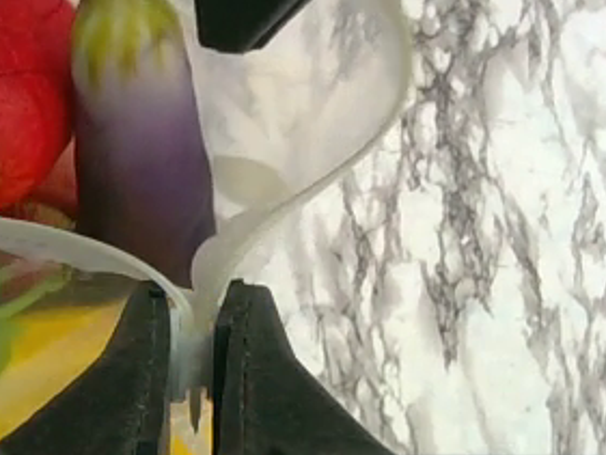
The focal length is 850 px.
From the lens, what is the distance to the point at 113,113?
0.194 meters

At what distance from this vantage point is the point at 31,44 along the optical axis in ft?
0.682

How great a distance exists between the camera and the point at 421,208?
0.588 meters

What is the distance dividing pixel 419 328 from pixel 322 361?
83 millimetres

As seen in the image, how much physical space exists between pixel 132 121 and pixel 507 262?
18.81 inches

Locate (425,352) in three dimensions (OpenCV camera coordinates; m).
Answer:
(0.081, 0.083, 0.574)

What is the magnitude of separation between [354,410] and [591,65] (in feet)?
1.230

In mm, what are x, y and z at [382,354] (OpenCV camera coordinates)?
(51, 81, 554)

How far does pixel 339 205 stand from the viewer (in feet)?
1.803

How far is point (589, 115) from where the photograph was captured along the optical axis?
708 millimetres

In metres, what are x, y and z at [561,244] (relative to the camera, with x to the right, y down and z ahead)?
(0.198, 0.013, 0.665)

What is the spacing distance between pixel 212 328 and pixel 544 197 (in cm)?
57.9

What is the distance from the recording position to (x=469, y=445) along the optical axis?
0.585 m

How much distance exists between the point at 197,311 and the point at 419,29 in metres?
0.520

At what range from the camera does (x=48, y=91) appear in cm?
21.0

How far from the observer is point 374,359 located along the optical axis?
1.803 feet

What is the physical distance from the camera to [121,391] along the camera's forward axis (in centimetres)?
9.3
